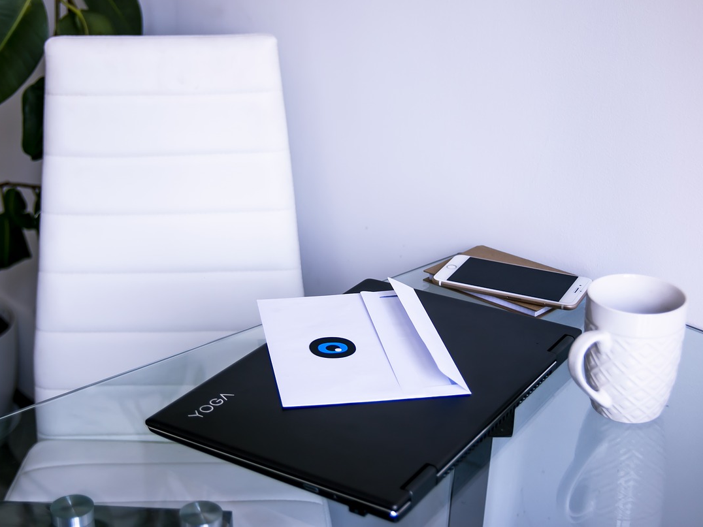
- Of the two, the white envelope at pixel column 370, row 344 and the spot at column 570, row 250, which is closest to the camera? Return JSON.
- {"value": "white envelope at pixel column 370, row 344"}
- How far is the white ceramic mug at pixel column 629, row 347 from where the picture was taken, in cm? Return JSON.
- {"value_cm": 79.7}
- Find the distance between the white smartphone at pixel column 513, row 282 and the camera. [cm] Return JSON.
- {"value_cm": 102.9}
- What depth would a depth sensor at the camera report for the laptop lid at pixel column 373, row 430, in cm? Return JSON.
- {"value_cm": 75.0}
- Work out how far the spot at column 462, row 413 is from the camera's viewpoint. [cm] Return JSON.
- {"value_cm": 77.0}
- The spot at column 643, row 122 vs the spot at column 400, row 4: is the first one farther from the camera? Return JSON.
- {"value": false}
